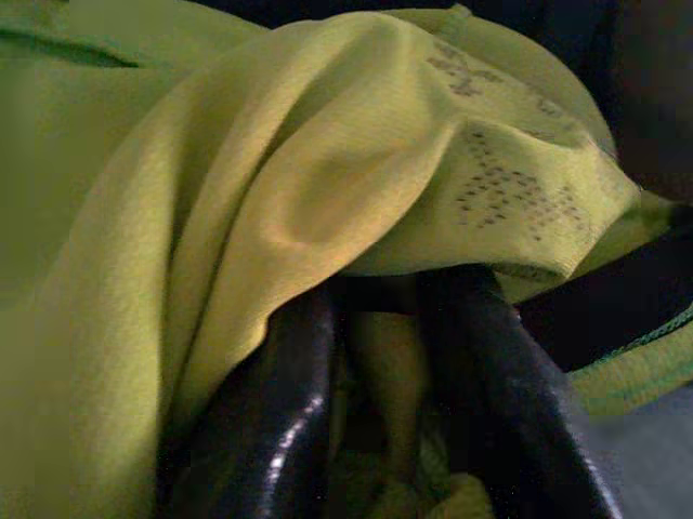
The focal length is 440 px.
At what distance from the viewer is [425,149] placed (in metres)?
0.072

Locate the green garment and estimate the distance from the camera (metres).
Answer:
(325, 185), 0.069 metres

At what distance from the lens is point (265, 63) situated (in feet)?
0.246

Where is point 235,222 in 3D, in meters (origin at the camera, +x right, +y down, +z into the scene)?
(-0.017, -0.005, 0.063)

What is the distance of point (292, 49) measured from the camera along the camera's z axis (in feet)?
0.244

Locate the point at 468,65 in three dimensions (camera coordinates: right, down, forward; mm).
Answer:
(26, -44, 97)

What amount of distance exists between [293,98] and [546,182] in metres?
0.045

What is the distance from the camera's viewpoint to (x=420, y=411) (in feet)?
0.237

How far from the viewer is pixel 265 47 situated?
0.078 m

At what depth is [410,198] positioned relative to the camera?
0.069 meters

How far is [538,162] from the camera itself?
0.076m

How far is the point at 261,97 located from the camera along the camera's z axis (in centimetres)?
7.1

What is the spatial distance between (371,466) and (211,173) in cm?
5.4

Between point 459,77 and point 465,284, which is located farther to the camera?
point 459,77

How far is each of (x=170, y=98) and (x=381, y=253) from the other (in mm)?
45
